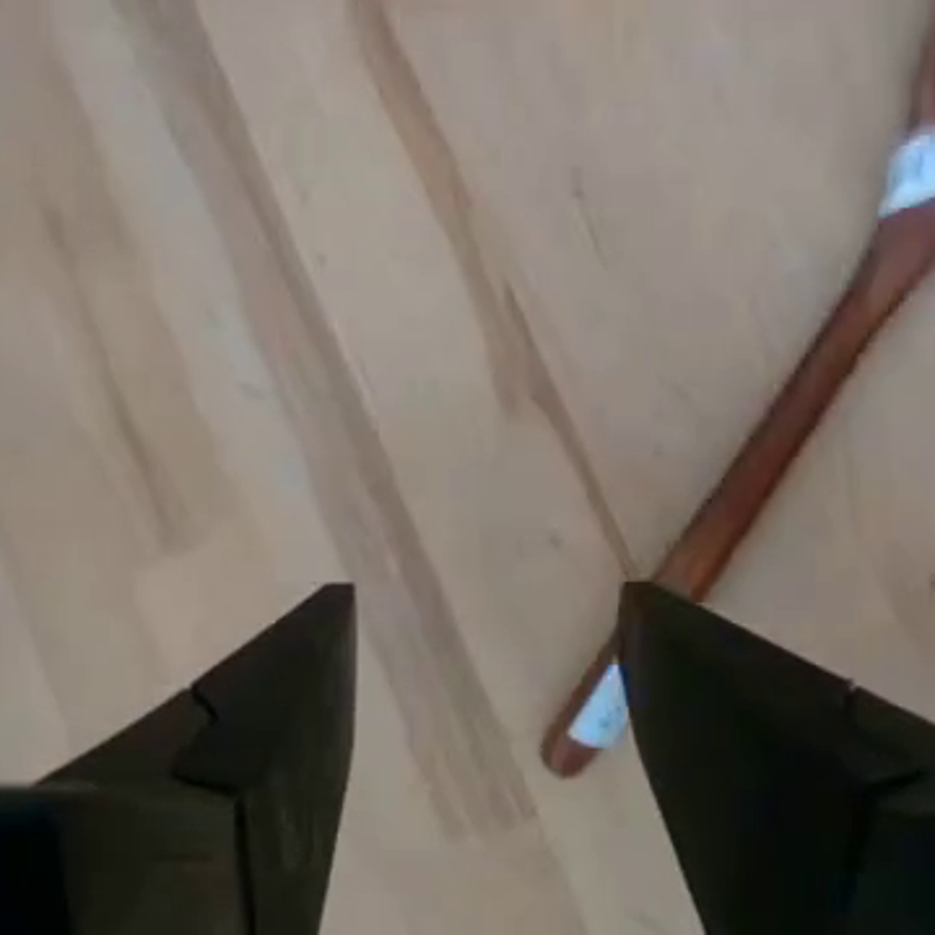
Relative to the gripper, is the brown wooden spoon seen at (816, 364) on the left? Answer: nope
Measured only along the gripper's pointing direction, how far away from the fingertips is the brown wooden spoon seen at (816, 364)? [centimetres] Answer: approx. 7.9cm
